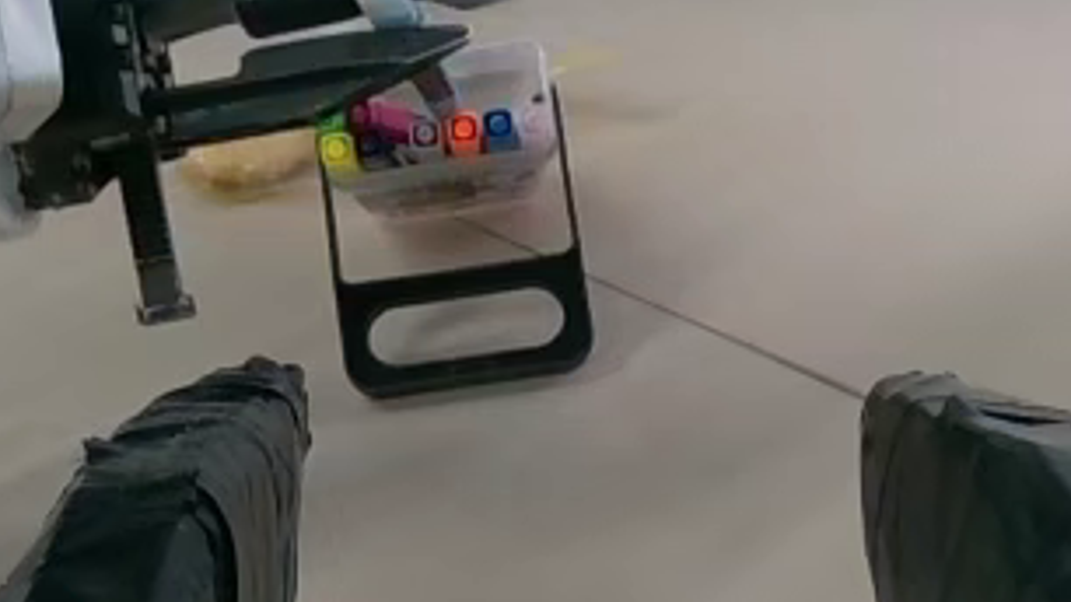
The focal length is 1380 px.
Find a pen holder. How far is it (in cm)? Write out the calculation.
Position in the image: (474, 148)
Opposite edges: (434, 98), (474, 383)
Size in the image = √((474 - 434)² + (383 - 98)²) = 288 px
Actual size ≈ 8.6 cm
Depth = focal length · actual size / size in the image = 1380 · 8.6 / 288 = 41.2 cm
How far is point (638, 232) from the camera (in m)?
0.491
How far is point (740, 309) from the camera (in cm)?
43.5
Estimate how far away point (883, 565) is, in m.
0.097
